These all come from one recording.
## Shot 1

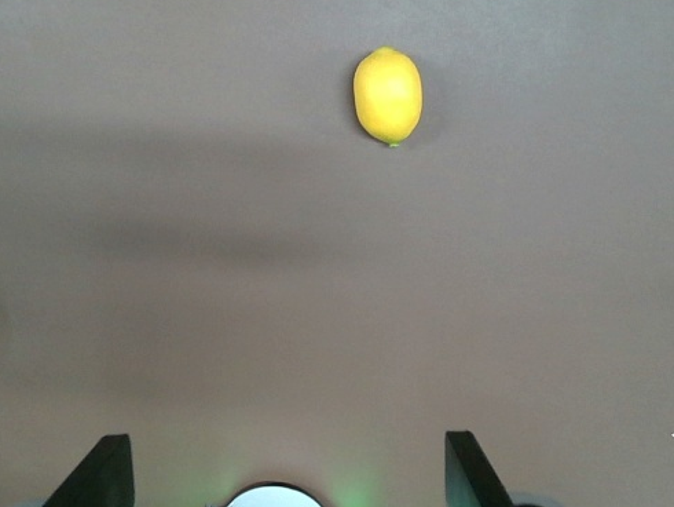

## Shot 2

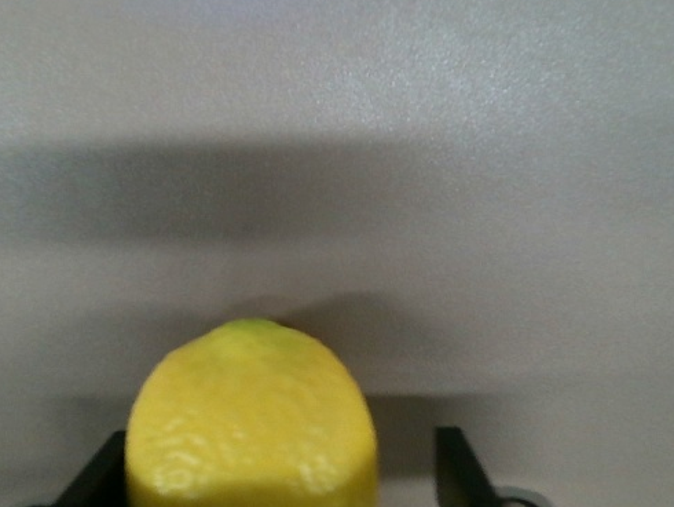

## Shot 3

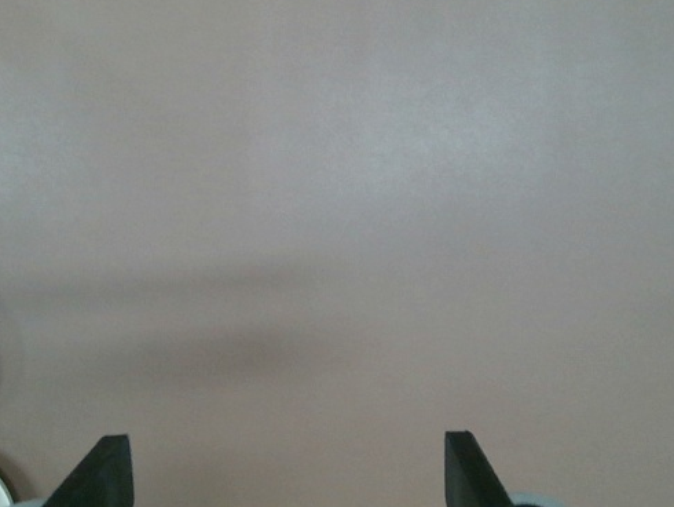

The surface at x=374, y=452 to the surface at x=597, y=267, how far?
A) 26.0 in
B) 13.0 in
B
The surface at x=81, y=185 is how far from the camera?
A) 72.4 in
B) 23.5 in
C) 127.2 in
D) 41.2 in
B
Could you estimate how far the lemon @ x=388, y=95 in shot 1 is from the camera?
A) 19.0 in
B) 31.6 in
A
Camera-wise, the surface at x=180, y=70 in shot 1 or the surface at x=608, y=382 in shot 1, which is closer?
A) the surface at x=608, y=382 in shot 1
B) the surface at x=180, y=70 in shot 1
B
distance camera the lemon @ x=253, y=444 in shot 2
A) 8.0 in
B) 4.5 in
B
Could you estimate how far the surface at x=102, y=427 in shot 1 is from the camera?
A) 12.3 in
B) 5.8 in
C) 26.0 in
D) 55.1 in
C
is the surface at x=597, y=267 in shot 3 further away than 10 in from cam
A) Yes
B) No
A
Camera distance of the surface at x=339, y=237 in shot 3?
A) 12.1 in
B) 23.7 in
B
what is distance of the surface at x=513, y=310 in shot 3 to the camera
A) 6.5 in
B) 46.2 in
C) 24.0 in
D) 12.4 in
C
